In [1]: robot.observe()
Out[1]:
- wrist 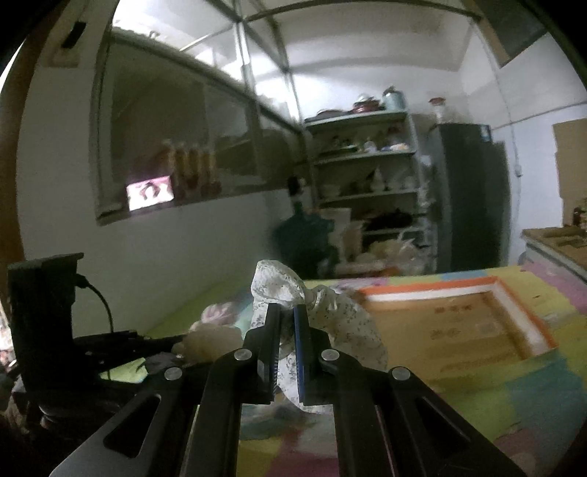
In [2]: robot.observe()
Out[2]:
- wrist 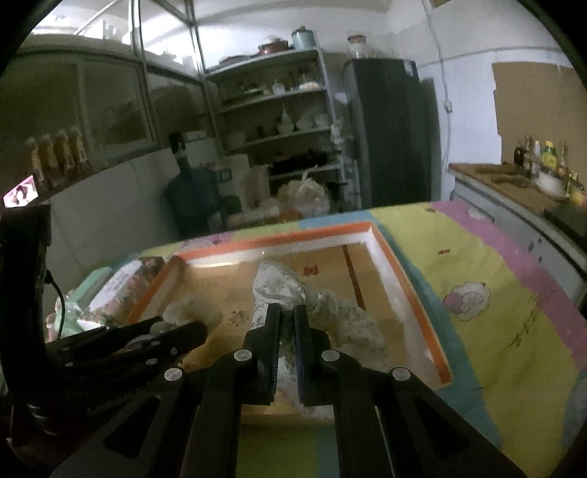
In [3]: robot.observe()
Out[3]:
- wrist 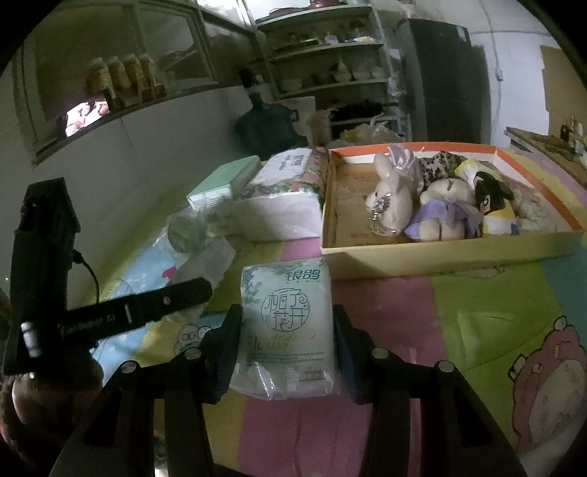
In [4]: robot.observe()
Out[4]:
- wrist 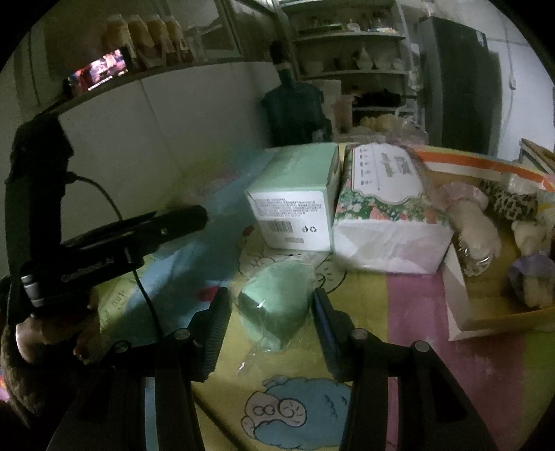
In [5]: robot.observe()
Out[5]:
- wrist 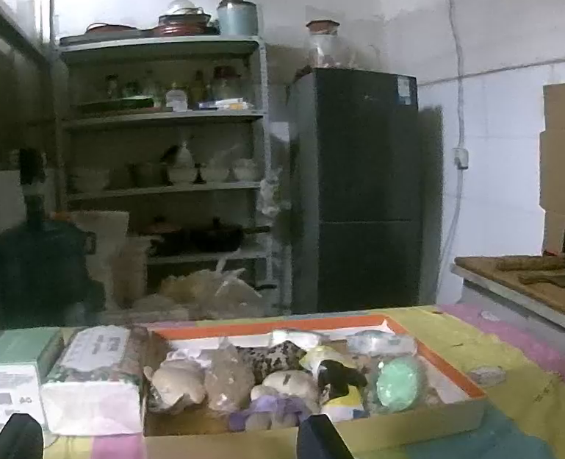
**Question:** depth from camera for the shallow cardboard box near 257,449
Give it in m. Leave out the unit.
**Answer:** 0.30

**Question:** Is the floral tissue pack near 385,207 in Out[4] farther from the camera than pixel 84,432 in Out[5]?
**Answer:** No

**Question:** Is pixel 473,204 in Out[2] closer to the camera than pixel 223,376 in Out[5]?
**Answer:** No

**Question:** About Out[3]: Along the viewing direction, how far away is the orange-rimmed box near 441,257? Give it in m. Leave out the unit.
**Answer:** 0.13

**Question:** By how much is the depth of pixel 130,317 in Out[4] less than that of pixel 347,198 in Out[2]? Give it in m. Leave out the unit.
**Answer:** 1.88

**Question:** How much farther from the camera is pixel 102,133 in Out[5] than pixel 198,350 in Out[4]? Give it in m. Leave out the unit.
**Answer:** 2.13

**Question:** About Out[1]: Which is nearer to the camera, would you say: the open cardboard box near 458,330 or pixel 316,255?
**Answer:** open cardboard box near 458,330

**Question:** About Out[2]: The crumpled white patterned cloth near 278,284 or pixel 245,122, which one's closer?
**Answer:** crumpled white patterned cloth near 278,284

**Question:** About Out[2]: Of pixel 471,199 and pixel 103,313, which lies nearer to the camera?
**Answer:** pixel 103,313

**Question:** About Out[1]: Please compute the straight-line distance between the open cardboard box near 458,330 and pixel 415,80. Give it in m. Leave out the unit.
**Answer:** 2.64

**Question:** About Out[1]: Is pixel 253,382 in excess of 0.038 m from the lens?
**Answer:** Yes

